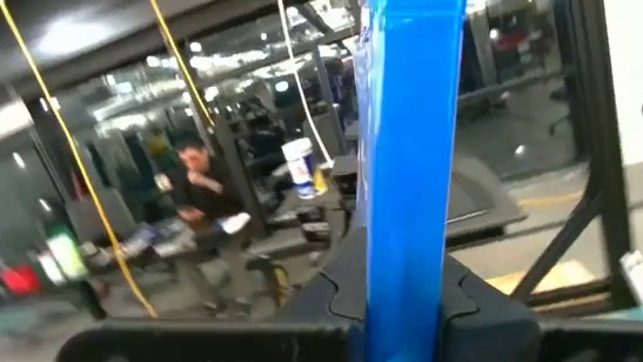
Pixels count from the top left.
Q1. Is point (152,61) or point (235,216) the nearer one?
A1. Point (235,216).

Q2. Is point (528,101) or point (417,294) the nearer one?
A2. Point (417,294).

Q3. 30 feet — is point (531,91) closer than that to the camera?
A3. Yep.

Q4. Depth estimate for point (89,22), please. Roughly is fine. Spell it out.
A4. Eleven feet.

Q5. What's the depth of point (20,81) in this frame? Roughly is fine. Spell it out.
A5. Eleven feet.

